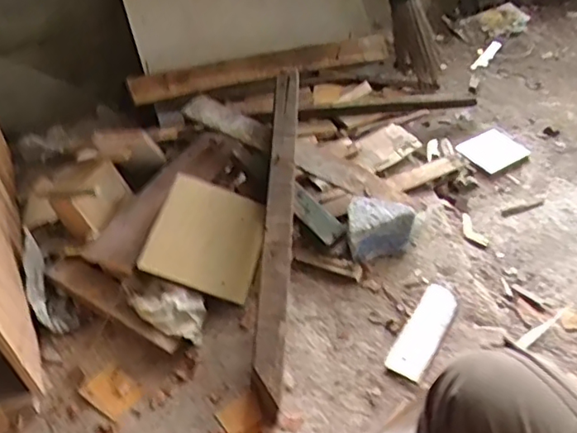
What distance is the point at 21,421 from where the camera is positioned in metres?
0.91

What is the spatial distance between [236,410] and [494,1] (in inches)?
59.04

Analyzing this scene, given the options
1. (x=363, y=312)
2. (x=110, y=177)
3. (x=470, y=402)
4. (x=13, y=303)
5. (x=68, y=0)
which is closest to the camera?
(x=470, y=402)

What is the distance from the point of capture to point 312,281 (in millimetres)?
1086

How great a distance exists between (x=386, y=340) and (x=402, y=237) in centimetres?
22.5

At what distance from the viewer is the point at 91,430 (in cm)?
90.1

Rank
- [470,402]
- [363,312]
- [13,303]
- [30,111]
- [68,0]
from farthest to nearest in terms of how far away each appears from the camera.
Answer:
1. [30,111]
2. [68,0]
3. [363,312]
4. [13,303]
5. [470,402]

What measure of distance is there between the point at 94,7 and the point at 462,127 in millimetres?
932

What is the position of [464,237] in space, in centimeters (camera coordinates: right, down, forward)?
(36.2, 4.3, 118.3)

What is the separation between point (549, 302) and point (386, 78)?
0.76m

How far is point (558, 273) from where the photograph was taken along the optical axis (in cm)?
112.2

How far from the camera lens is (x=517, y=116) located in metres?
1.50

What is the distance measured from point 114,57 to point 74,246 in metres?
0.50

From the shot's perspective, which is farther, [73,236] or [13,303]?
[73,236]

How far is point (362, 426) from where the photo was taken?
34.73 inches

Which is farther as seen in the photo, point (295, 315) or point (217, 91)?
point (217, 91)

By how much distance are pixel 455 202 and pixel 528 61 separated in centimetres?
78.9

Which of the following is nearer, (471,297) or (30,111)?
(471,297)

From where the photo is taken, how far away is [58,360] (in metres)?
0.99

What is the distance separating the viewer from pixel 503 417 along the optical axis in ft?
1.43

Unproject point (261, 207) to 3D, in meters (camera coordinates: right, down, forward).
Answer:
(-0.053, -0.017, 1.128)

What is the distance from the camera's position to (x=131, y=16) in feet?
4.63

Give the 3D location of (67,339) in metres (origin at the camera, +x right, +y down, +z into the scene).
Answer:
(-0.391, 0.217, 1.018)
